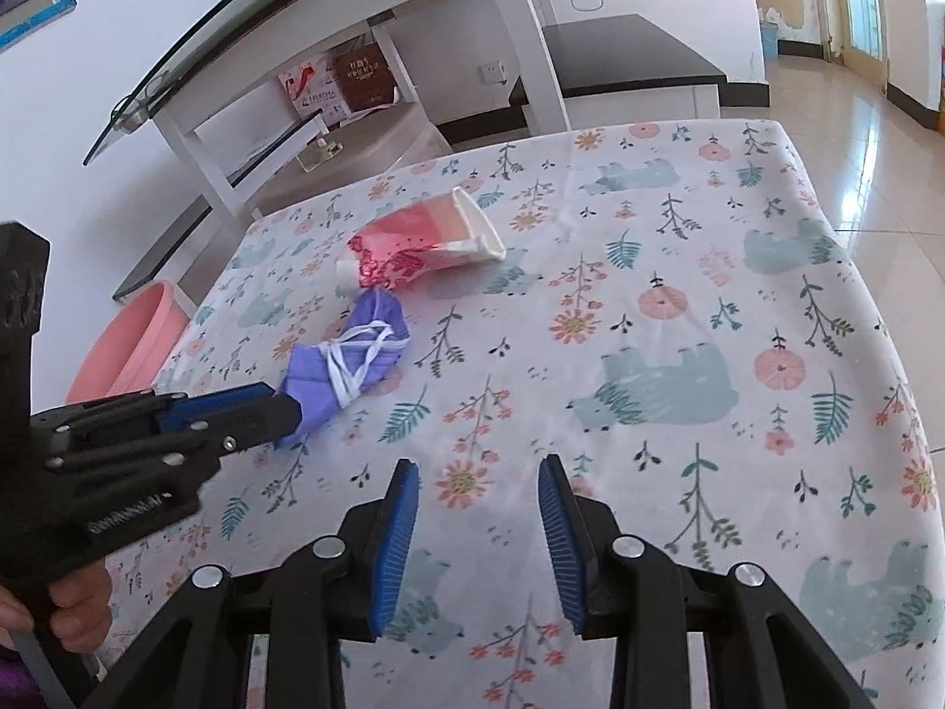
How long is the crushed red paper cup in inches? That's around 3.1 inches.
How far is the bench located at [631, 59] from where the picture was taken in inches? Depth: 20.0 inches.
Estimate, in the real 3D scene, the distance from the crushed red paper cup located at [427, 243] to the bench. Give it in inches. Roughly 23.2 inches.
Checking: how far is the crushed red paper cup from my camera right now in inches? Close to 8.0 inches.
